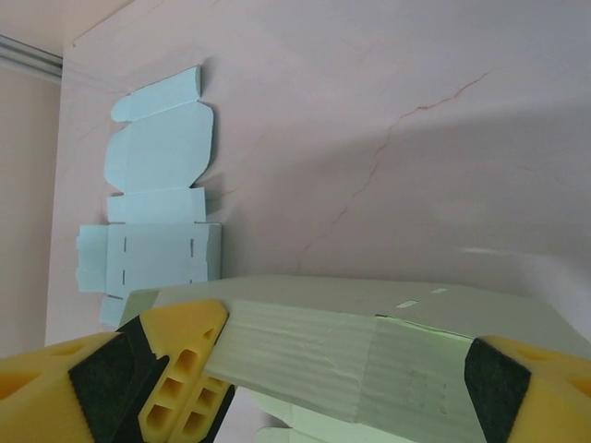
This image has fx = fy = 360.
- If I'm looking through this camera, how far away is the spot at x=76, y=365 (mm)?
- Roughly 72 mm.
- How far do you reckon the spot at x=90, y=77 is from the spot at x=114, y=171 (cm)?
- Roughly 20.4 cm.
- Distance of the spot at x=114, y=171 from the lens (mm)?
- Roughly 493 mm.
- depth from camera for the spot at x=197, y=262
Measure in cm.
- Roughly 39.8 cm.
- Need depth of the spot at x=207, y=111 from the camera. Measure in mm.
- Roughly 396 mm.
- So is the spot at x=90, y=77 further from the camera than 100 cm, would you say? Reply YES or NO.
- NO.
